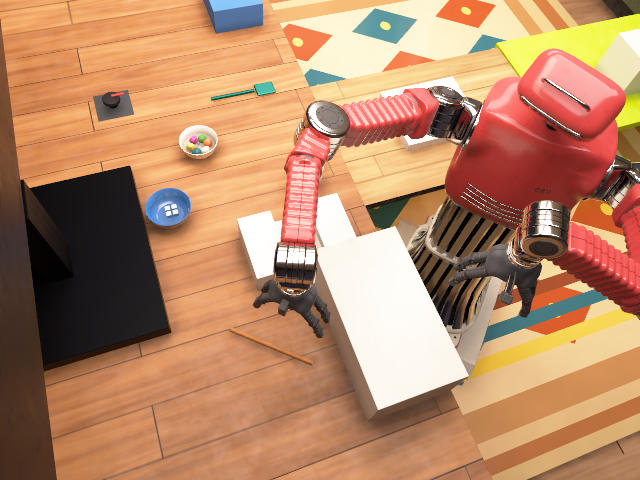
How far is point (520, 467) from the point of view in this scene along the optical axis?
191.3cm

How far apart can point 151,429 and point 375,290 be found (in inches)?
23.46

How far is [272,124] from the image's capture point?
1.63m

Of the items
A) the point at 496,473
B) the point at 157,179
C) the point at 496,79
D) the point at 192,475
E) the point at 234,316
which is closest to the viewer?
the point at 192,475

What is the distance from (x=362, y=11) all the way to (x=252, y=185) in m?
1.98

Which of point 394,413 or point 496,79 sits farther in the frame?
point 496,79

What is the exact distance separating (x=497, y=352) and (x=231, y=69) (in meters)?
1.48

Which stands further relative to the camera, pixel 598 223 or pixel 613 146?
pixel 598 223

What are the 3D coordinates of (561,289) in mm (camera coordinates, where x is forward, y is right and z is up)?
(2279, 1046, -214)

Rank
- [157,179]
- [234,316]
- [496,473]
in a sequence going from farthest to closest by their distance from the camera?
[496,473]
[157,179]
[234,316]

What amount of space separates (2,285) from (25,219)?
12.06 inches

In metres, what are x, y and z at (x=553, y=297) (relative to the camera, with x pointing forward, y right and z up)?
(2.258, 1.002, -0.247)

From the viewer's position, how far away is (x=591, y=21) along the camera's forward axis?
3.20 m

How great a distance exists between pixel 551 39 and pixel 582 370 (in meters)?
1.46

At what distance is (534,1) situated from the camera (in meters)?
3.23

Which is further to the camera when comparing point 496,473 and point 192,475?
point 496,473

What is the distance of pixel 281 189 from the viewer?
4.981ft

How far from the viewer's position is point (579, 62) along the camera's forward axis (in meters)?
0.99

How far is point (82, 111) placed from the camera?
5.237 ft

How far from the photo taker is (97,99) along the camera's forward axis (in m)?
1.62

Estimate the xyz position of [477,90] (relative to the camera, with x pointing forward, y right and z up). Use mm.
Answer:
(2210, 662, 628)

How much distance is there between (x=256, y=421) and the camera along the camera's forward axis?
120.6 centimetres

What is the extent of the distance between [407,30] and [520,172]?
2.05 meters
